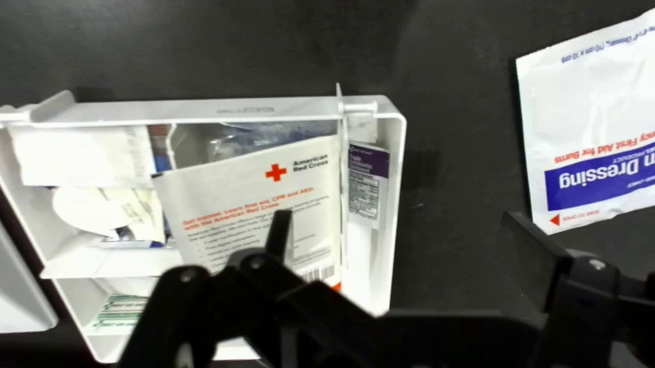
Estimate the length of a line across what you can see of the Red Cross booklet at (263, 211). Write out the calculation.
Real size ~ 10.2 cm
Endpoints: (164, 213), (339, 210)
Apparent size = sqrt((339 - 164)**2 + (213 - 210)**2) = 175 px
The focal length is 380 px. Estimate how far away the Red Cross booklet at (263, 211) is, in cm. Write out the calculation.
Distance = focal length * real size / apparent size = 380 * 10.2 / 175 = 22.1 cm
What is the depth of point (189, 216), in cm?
20.3
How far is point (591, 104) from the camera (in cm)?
23.2
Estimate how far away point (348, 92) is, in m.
0.228
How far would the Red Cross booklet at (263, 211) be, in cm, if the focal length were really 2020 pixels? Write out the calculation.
Distance = focal length * real size / apparent size = 2020 * 10.2 / 175 = 117.7 cm
